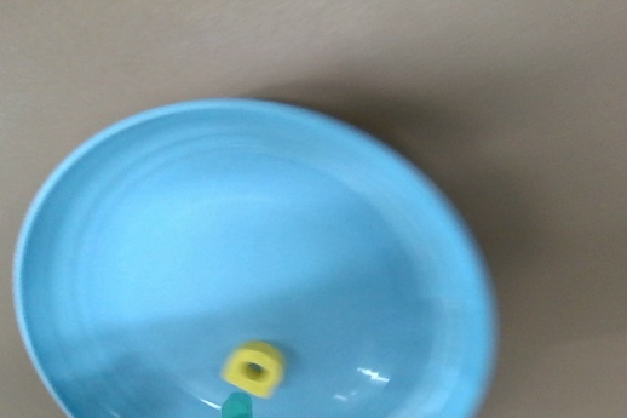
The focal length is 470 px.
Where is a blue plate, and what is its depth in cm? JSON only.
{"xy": [210, 225], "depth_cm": 19.3}
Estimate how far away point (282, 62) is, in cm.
16.8
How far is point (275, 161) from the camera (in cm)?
17.6
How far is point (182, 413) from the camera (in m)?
0.234
